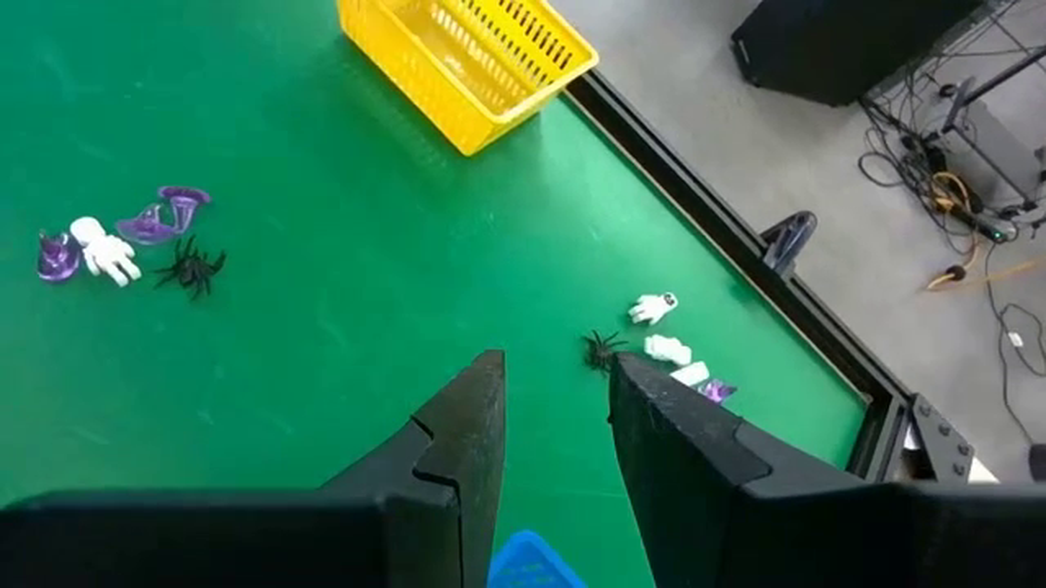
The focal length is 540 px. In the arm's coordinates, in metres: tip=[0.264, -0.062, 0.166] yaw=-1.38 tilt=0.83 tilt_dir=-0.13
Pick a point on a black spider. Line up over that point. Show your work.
Black spider: at (193, 270)
Where the gripper would land: (421, 467)
Gap right in the image ≈ -0.121 m
Gap up in the image ≈ 0.087 m
Image right, in the arm's axes = (cos(yaw), sin(yaw)) = (cos(-1.38), sin(-1.38)) = (0.190, -0.982)
Image up, in the arm's axes = (-sin(yaw), cos(yaw)) = (0.982, 0.190)
Move = gap right · image right + gap up · image up = -0.121 · (0.190, -0.982) + 0.087 · (0.982, 0.190) = (0.062, 0.135) m
New position = tip + move = (0.264, -0.062) + (0.062, 0.135) = (0.326, 0.073) m
Distance to move = √(0.062² + 0.135²) = 0.149 m
Lined up before the move (within 0.02 m)? 0.149 ≥ 0.02, so no
